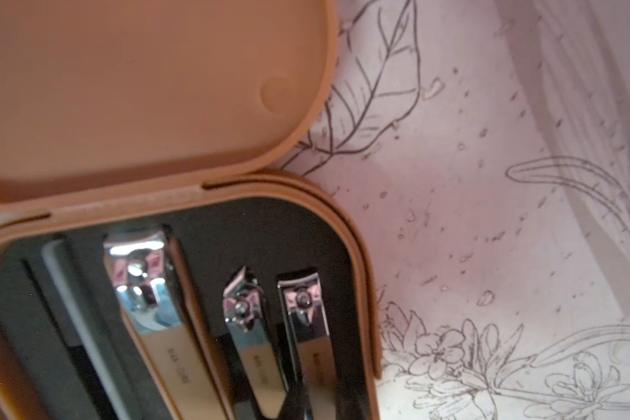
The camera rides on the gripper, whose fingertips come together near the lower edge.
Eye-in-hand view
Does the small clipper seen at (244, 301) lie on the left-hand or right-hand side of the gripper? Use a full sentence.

Relative to the gripper, the small clipper seen at (244, 301) is on the left.

